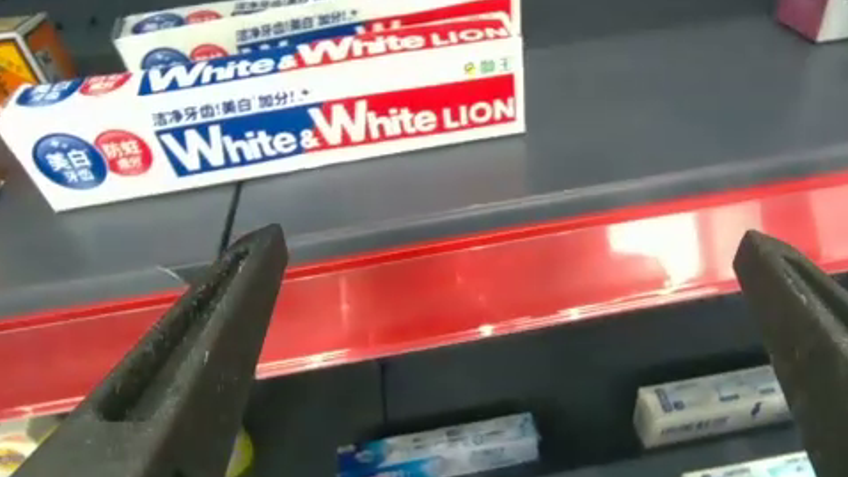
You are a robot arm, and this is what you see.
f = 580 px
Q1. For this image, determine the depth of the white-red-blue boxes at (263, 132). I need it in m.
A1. 0.244

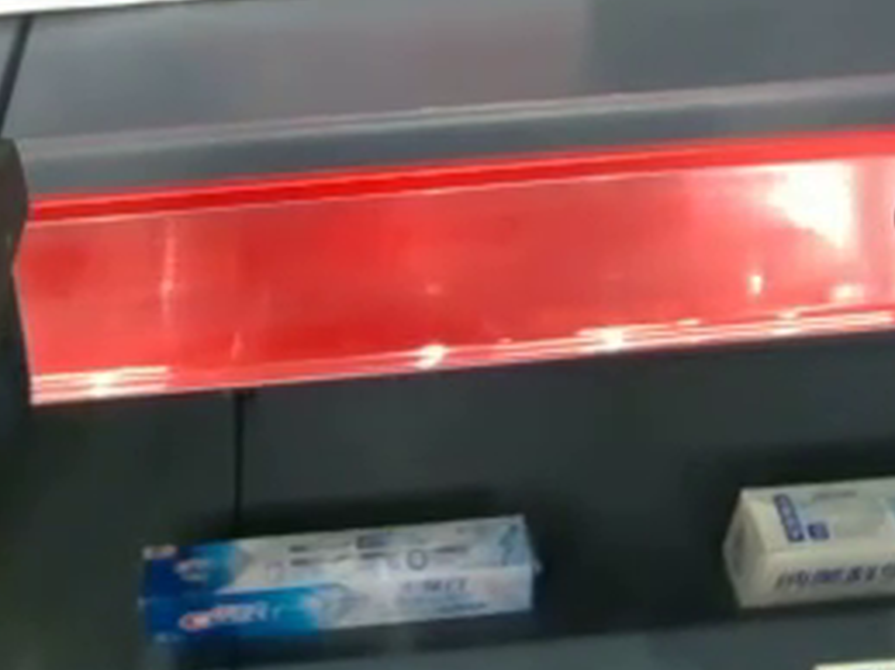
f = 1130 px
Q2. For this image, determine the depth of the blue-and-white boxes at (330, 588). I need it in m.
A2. 0.586

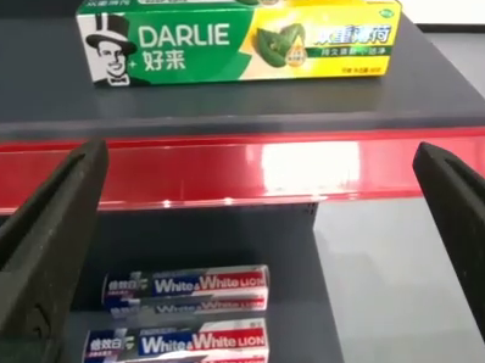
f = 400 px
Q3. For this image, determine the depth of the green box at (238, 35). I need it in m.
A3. 0.237

